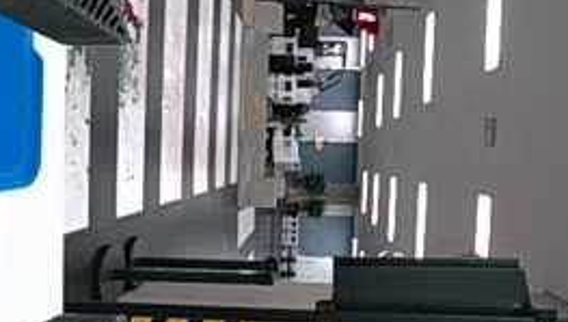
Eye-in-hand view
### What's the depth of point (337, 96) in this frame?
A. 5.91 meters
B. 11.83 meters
B. 11.83 meters

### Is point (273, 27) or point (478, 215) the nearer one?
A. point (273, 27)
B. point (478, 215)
B. point (478, 215)

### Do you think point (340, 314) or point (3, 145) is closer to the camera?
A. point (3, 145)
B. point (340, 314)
A. point (3, 145)

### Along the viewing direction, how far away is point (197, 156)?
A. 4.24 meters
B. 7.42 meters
A. 4.24 meters

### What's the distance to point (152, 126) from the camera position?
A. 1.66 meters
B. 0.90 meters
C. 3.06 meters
C. 3.06 meters

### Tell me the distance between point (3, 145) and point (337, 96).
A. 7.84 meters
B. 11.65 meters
B. 11.65 meters

